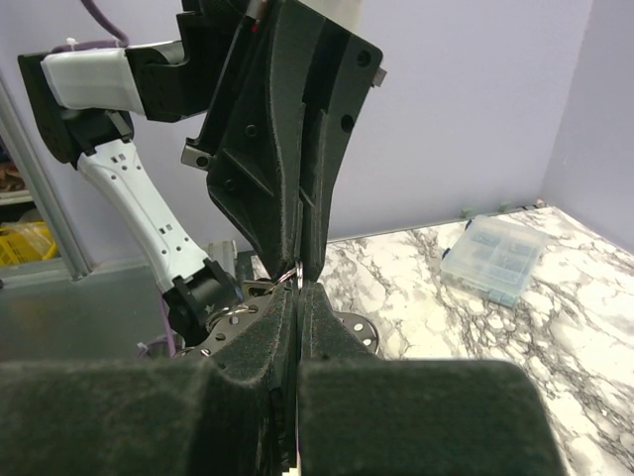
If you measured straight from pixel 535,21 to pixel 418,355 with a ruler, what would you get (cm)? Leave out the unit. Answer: 65.8
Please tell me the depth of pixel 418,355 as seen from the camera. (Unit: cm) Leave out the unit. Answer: 55.9
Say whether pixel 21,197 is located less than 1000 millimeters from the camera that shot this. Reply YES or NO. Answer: NO
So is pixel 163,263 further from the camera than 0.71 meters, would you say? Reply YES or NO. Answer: NO
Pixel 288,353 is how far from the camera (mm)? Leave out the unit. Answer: 81
